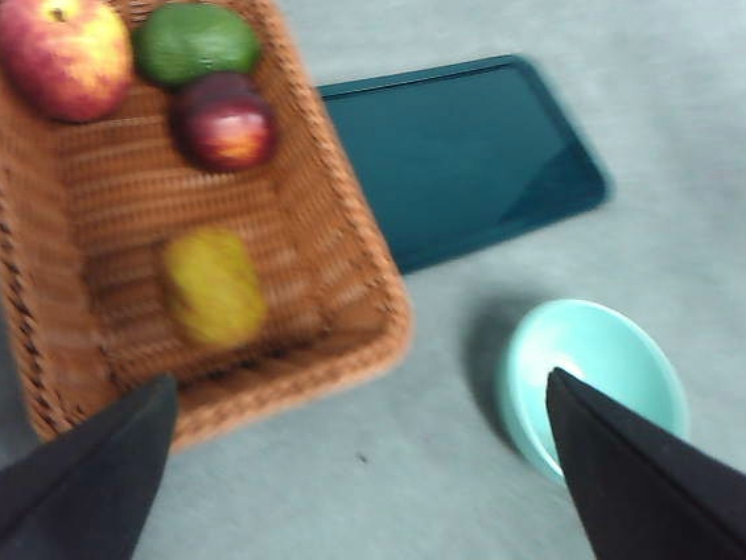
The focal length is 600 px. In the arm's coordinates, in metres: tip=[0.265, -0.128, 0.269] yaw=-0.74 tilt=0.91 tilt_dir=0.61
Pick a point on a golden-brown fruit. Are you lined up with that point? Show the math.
Golden-brown fruit: at (211, 287)
Spot straight below the gripper: (246, 517)
Offset right in the picture ≈ -0.034 m
Offset up in the picture ≈ 0.106 m
Picture right, in the arm's axes = (cos(yaw), sin(yaw)) = (cos(-0.74), sin(-0.74)) = (0.738, -0.674)
Picture up, in the arm's axes = (-sin(yaw), cos(yaw)) = (0.674, 0.738)
Move = offset right · picture right + offset up · picture up = -0.034 · (0.738, -0.674) + 0.106 · (0.674, 0.738) = (0.046, 0.101) m
Goal = tip + move = (0.265, -0.128) + (0.046, 0.101) = (0.311, -0.027) m
Length of the move = √(0.046² + 0.101²) = 0.111 m
Lined up (within 0.02 m)? 0.111 ≥ 0.02, so no
